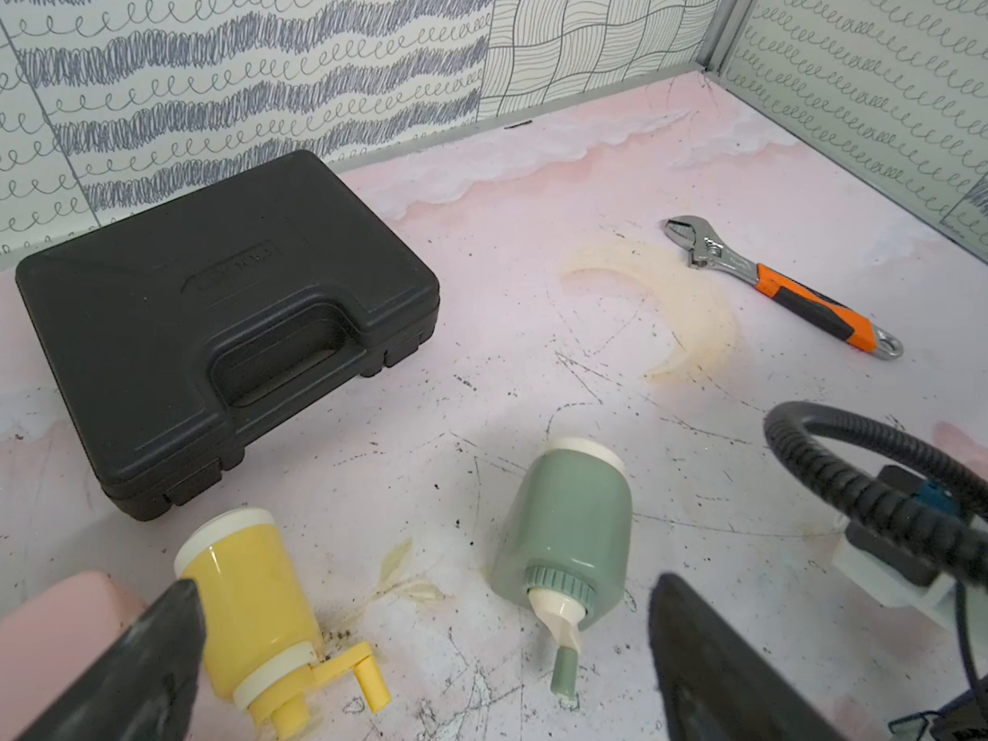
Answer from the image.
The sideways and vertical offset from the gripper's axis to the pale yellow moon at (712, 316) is 24 centimeters right and 13 centimeters down.
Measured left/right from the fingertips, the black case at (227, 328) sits 12 centimeters left.
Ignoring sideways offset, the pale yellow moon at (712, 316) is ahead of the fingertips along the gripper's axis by 34 centimeters.
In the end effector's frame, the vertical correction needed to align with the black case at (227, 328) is 8 centimeters down.
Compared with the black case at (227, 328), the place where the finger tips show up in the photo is lower.
